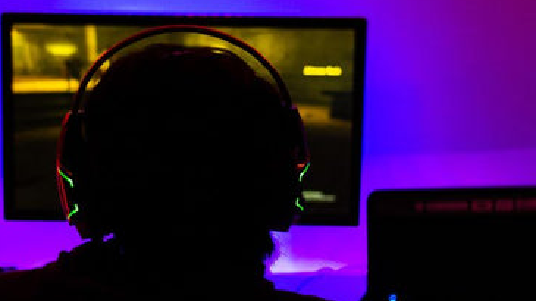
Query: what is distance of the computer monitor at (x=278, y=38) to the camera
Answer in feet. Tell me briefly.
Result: Around 5.0 ft.
